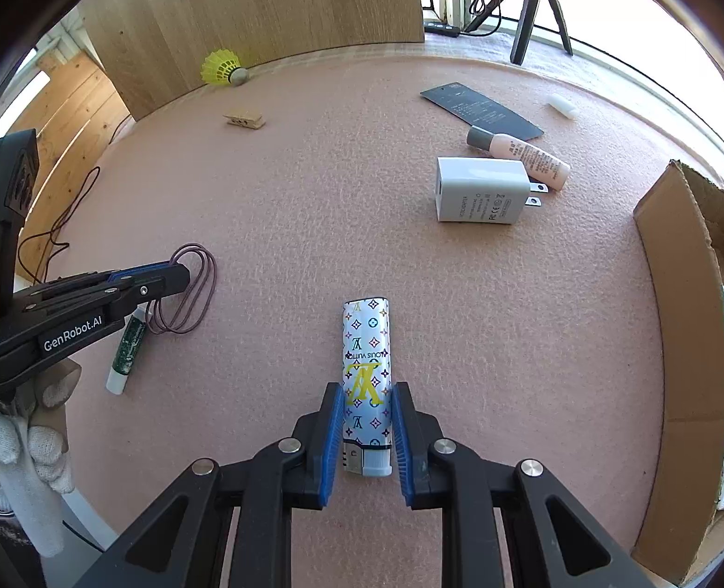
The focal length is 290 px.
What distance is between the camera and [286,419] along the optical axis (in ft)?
0.43

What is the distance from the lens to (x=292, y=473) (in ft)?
0.22

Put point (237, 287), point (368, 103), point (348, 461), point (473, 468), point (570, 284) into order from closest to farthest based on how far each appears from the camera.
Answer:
point (473, 468)
point (348, 461)
point (570, 284)
point (237, 287)
point (368, 103)

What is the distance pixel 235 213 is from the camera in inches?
7.36

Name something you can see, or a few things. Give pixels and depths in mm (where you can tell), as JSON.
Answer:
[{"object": "cardboard box", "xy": [681, 320]}, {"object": "dark card", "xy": [481, 109], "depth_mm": 187}, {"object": "green-and-white lip-balm tube", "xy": [127, 351], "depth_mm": 154}, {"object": "patterned lighter", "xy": [366, 362], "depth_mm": 116}, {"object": "white USB charger", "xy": [477, 190], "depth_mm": 125}, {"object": "pink tube", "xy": [523, 156], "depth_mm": 146}]

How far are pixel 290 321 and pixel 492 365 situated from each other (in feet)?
0.35

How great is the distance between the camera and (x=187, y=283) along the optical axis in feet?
0.54

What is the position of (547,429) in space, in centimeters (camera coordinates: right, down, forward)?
(9.1, 6.5, 10.7)

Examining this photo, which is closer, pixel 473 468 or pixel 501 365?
pixel 473 468

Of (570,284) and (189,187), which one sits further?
(189,187)

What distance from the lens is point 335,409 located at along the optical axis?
0.10 meters

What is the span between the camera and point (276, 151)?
0.20m

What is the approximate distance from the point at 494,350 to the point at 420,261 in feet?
0.20

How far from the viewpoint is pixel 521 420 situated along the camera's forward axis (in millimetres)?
112

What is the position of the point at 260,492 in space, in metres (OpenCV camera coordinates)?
(-0.025, 0.048, 0.055)

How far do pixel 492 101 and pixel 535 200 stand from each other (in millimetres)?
126

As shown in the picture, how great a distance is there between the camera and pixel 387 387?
0.11 m

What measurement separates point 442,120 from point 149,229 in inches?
10.52
